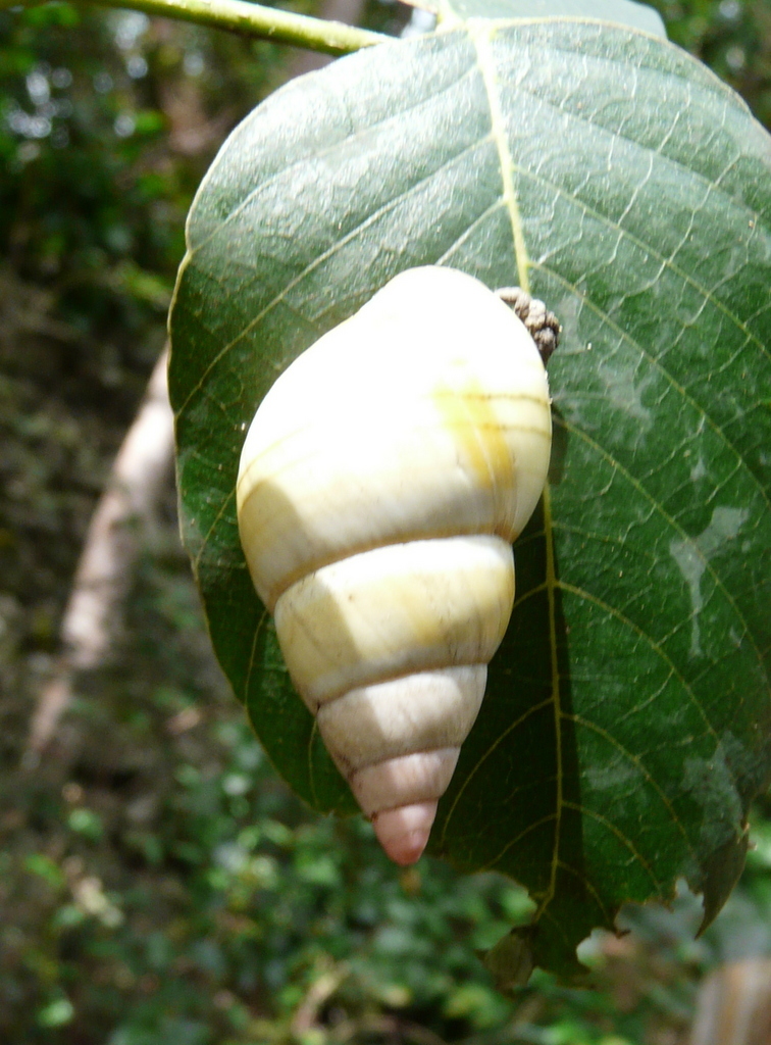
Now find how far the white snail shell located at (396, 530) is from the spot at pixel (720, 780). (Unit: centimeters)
My estimate is 4.5 centimeters.
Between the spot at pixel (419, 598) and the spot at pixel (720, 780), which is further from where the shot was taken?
The spot at pixel (720, 780) is the farther one.
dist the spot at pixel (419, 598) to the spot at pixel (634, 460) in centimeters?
Close to 3.0 centimeters.
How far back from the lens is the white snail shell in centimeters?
Roughly 11.6 centimeters from the viewpoint.
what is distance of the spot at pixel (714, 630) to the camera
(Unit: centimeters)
13.4 centimeters from the camera.
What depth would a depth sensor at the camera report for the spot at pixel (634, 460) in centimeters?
The spot at pixel (634, 460) sits about 13.3 centimeters away.
